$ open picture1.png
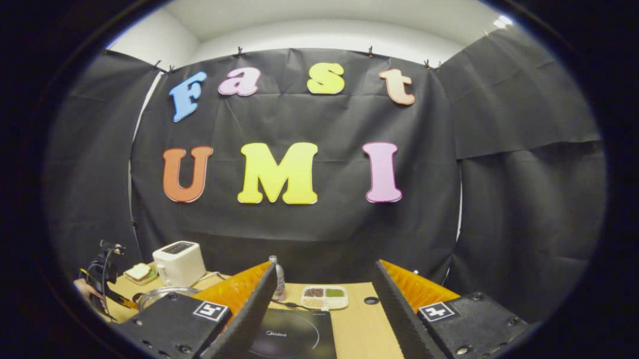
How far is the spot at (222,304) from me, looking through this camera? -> 7.2 centimetres
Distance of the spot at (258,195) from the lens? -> 83.2 centimetres
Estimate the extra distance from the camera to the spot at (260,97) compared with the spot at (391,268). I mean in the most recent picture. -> 75.1 centimetres
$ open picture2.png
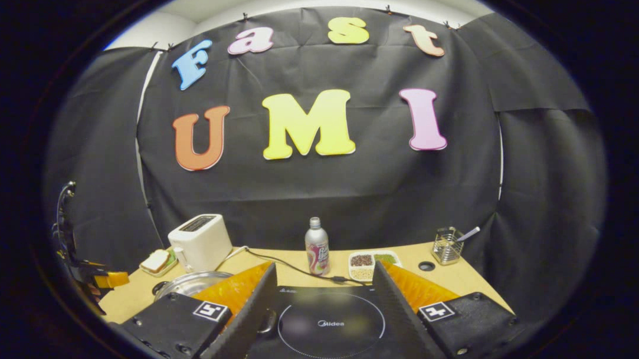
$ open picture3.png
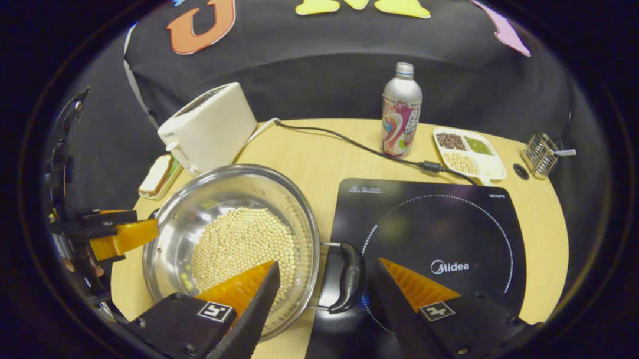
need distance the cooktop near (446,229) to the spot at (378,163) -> 18.3 centimetres
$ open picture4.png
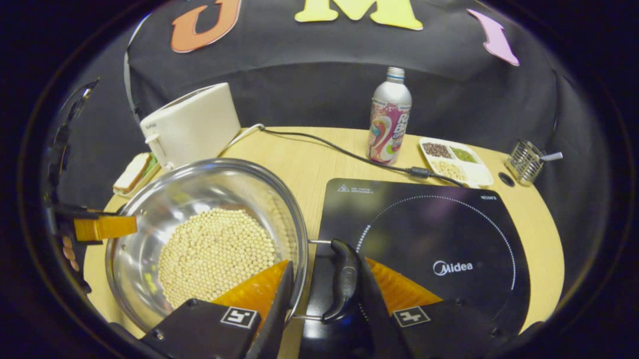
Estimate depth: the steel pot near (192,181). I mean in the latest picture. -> 21.3 centimetres
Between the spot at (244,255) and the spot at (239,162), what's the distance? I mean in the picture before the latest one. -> 24.1 centimetres
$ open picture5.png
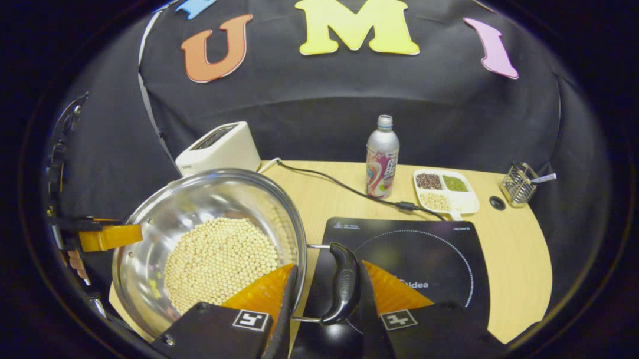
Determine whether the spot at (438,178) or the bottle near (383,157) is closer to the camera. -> The bottle near (383,157)
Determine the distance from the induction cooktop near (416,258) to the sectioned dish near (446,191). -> 25.4 centimetres
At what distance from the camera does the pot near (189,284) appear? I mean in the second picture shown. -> 32.5 centimetres
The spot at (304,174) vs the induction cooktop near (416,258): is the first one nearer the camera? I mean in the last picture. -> No
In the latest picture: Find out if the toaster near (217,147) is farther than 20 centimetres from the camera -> Yes
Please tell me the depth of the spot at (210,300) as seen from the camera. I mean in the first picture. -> 7.4 centimetres
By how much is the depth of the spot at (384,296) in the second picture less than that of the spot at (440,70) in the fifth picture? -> 29.9 centimetres
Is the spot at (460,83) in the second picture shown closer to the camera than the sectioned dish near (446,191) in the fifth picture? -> No
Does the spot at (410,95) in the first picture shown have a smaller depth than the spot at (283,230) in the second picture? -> No
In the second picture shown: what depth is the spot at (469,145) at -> 66.9 centimetres
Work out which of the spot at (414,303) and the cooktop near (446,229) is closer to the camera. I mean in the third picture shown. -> The spot at (414,303)
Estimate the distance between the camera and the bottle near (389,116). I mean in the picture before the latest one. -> 26.8 centimetres
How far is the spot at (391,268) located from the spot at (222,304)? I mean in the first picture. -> 12.4 centimetres
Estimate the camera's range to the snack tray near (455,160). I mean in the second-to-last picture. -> 33.2 centimetres
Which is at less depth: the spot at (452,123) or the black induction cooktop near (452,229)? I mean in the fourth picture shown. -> The black induction cooktop near (452,229)
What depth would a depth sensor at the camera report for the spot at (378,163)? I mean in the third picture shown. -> 32.8 centimetres
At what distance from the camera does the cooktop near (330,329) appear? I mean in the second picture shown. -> 24.1 centimetres
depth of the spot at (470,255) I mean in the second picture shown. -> 71.3 centimetres
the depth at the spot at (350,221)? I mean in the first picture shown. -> 81.4 centimetres
